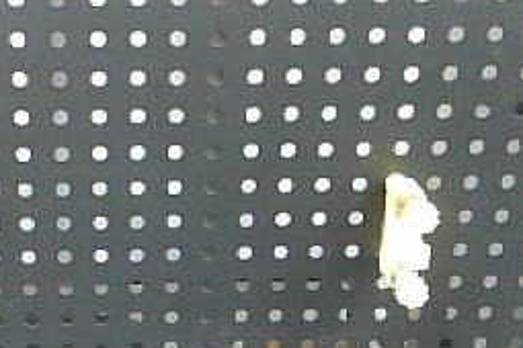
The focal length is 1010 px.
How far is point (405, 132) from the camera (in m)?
0.42
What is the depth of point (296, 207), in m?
0.43
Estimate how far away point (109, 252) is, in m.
0.44
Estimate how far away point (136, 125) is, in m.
0.42
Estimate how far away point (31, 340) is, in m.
0.46
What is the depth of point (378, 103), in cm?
41.5
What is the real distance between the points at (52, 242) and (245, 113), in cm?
9.9
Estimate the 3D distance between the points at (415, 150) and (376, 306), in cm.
7.3
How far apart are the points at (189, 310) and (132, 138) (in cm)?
8.5
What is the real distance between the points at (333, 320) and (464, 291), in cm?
6.0
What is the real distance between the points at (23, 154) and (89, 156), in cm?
2.7
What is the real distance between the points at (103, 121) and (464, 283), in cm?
17.8
